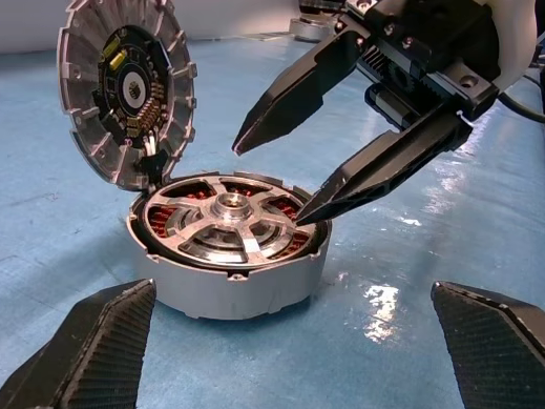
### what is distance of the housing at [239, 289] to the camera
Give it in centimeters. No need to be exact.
Around 16 centimeters

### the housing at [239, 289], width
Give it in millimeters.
Around 79 millimeters

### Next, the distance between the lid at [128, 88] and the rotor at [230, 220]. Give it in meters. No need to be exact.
Around 0.07 meters

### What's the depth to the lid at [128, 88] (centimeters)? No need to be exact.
Around 18 centimeters

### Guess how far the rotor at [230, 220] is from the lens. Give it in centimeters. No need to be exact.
Around 19 centimeters

